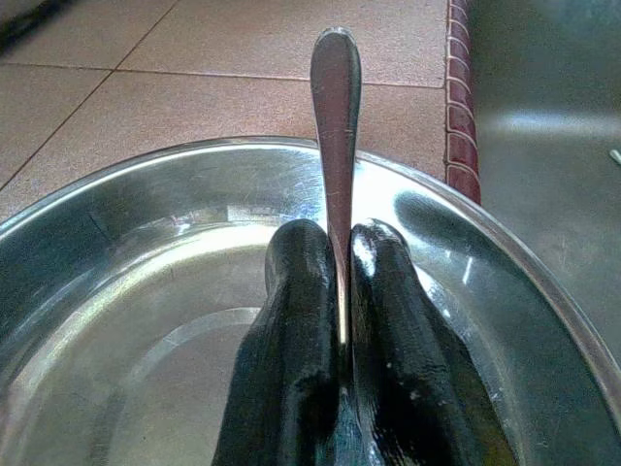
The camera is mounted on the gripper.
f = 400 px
Find the depth of the spot at pixel [102, 317]. Roughly 5.1 inches.
What is the depth value of the slim metal utensil at pixel [336, 108]? The slim metal utensil at pixel [336, 108] sits about 4.4 inches away.
distance from camera to the shallow steel bowl at pixel [137, 330]? About 5.0 inches.
Range to the spot at pixel [53, 334]? Its depth is about 4.8 inches.
